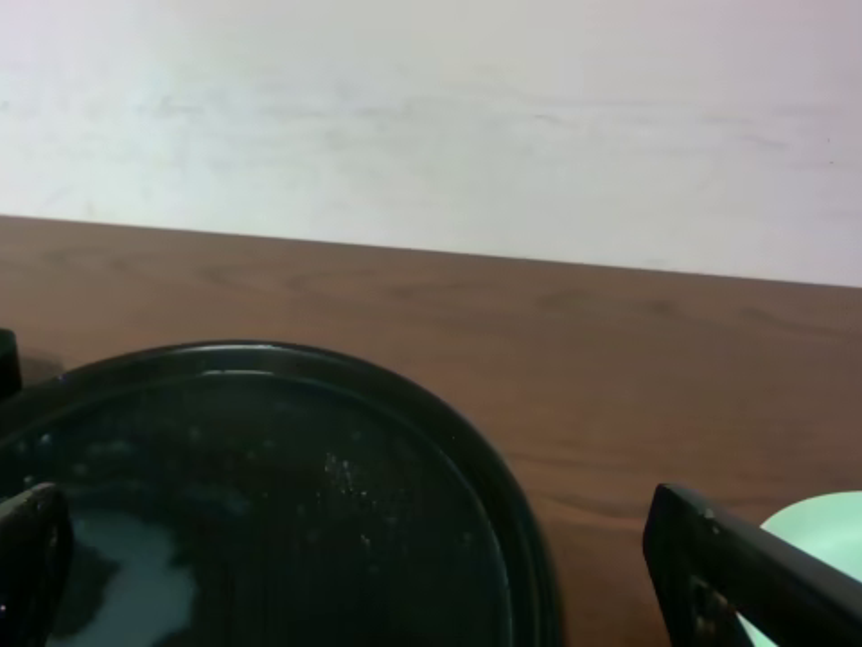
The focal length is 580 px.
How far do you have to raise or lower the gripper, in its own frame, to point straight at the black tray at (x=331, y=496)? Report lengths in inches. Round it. down 6
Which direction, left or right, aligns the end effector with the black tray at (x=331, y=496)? left
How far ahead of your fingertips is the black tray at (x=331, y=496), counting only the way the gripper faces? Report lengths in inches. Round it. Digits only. 7
